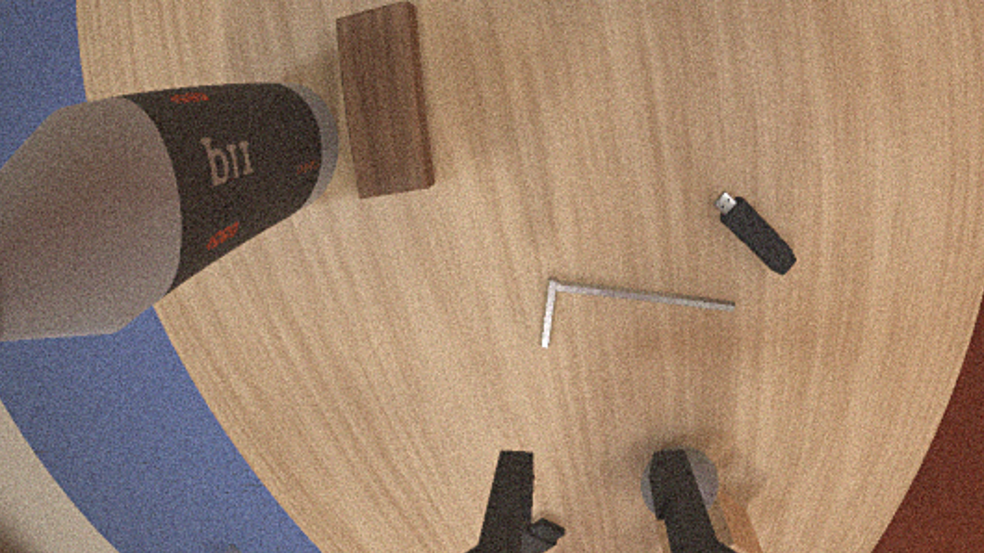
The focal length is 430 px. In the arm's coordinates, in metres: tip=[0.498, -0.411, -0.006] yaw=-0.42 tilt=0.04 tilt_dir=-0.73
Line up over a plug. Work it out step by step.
Plug: at (754, 232)
Going straight down, the gripper lands at: (577, 347)
Gap right in the image: about 0.071 m
Gap up in the image: about 0.059 m
Image right, in the arm's axes = (cos(yaw), sin(yaw)) = (cos(-0.42), sin(-0.42)) = (0.913, -0.408)
Image up, in the arm's axes = (-sin(yaw), cos(yaw)) = (0.408, 0.913)
Move = gap right * image right + gap up * image up = 0.071 * (0.913, -0.408) + 0.059 * (0.408, 0.913) = (0.089, 0.025) m
Goal = tip + move = (0.498, -0.411) + (0.089, 0.025) = (0.587, -0.386) m
Length of the move = sqrt(0.089^2 + 0.025^2) = 0.092 m
Lined up before the move (within 0.02 m)? 0.092 >= 0.02, so no
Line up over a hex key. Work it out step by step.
Hex key: at (619, 294)
Going straight down, the gripper lands at: (577, 347)
Gap right in the image: about 0.016 m
Gap up in the image: about 0.029 m
Image right, in the arm's axes = (cos(yaw), sin(yaw)) = (cos(-0.42), sin(-0.42)) = (0.913, -0.408)
Image up, in the arm's axes = (-sin(yaw), cos(yaw)) = (0.408, 0.913)
Move = gap right * image right + gap up * image up = 0.016 * (0.913, -0.408) + 0.029 * (0.408, 0.913) = (0.026, 0.020) m
Goal = tip + move = (0.498, -0.411) + (0.026, 0.020) = (0.524, -0.391) m
Length of the move = sqrt(0.026^2 + 0.020^2) = 0.033 m
Lined up before the move (within 0.02 m)? 0.033 >= 0.02, so no
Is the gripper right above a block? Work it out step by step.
Block: at (385, 101)
Going straight down, the gripper lands at: (577, 347)
Gap right in the image: about -0.071 m
Gap up in the image: about 0.111 m
Image right, in the arm's axes = (cos(yaw), sin(yaw)) = (cos(-0.42), sin(-0.42)) = (0.913, -0.408)
Image up, in the arm's axes = (-sin(yaw), cos(yaw)) = (0.408, 0.913)
Move = gap right * image right + gap up * image up = -0.071 * (0.913, -0.408) + 0.111 * (0.408, 0.913) = (-0.020, 0.130) m
Goal = tip + move = (0.498, -0.411) + (-0.020, 0.130) = (0.478, -0.281) m
Length of the move = sqrt((-0.020)^2 + 0.130^2) = 0.132 m
Lined up (within 0.02 m)? 0.132 >= 0.02, so no
